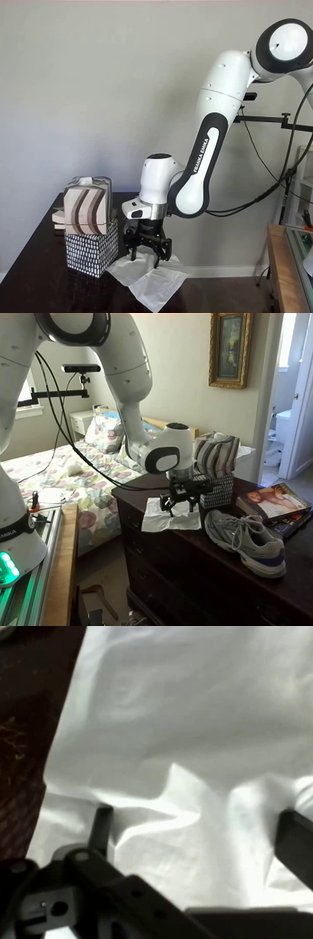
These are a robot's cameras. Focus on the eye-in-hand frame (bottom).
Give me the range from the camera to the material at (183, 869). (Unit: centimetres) roughly 16.8 cm
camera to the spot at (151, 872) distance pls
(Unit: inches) roughly 6.6 in
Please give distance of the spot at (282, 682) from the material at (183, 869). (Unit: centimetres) roughly 8.7 cm
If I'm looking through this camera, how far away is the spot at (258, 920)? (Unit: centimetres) roughly 9.5 cm
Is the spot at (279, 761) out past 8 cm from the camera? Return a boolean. true
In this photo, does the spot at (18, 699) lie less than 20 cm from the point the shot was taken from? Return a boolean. true
